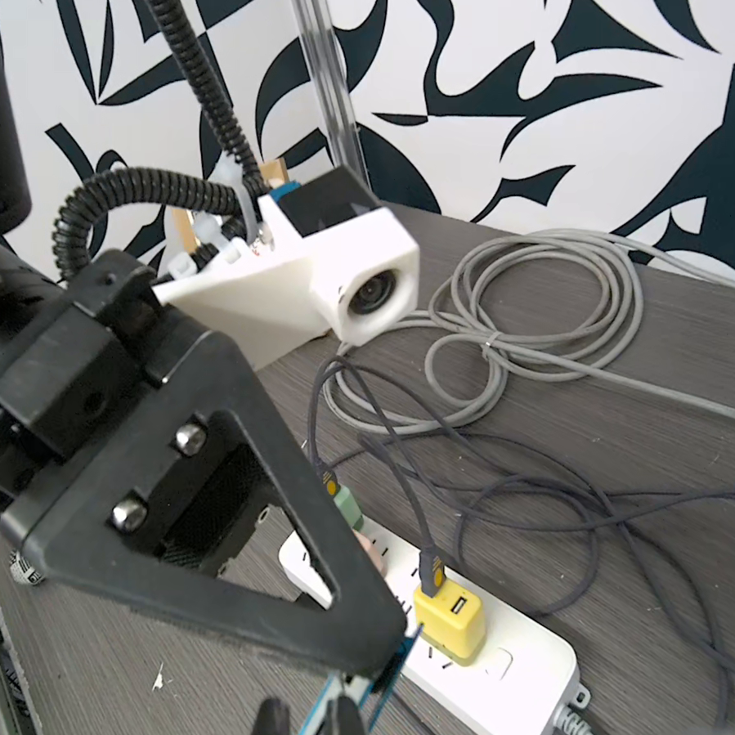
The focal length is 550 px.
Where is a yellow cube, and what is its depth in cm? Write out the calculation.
Pixel: (452, 618)
Edge pixels: (414, 594), (484, 640)
Span in pixels = √((484 - 414)² + (640 - 594)²) = 84 px
Actual span ≈ 4.9 cm
Distance from the camera = focal length × actual span / span in pixels = 550 × 4.9 / 84 = 32.1 cm
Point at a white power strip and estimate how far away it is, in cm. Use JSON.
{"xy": [507, 693], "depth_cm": 32.9}
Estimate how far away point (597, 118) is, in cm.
54.4
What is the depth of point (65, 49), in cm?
57.0
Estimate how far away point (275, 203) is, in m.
0.166
